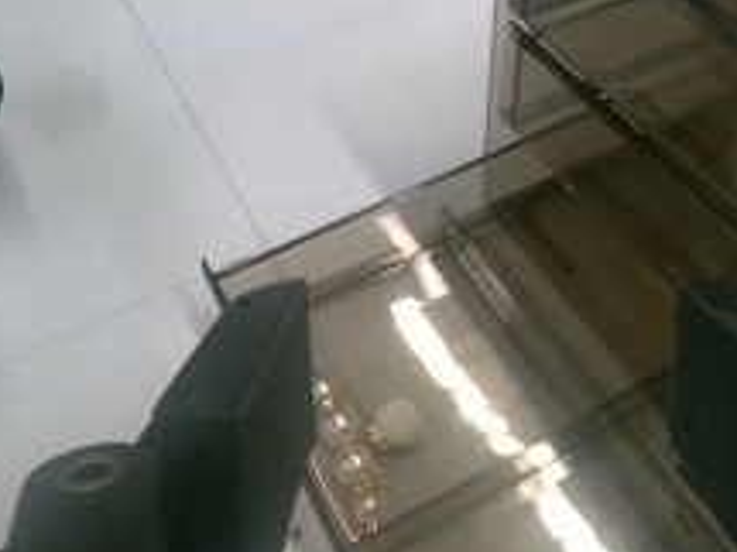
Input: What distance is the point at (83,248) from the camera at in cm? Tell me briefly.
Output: It's 23.3cm away.
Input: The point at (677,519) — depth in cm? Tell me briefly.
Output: About 16.8cm.
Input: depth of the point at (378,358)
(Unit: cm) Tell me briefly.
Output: Somewhere near 20.1cm.
